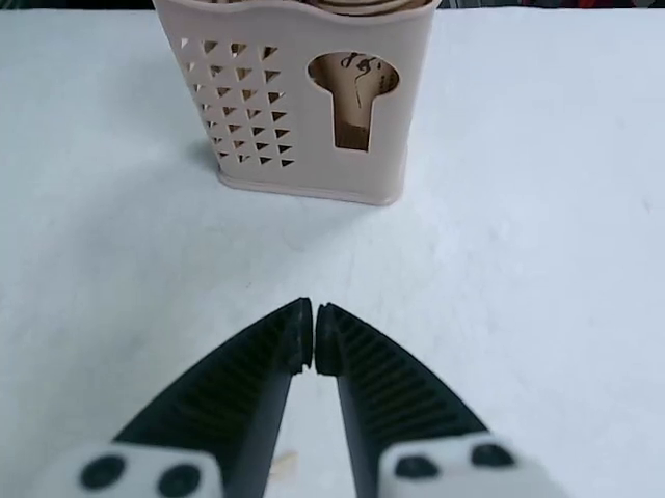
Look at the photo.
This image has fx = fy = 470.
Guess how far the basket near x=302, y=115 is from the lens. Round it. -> roughly 28 cm
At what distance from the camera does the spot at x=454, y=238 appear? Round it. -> roughly 33 cm
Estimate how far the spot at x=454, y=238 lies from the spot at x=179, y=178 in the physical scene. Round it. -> roughly 21 cm
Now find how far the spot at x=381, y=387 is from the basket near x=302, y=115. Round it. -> roughly 21 cm
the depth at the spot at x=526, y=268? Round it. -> roughly 32 cm
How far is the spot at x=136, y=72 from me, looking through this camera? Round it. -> roughly 42 cm
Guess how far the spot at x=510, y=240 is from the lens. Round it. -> roughly 33 cm
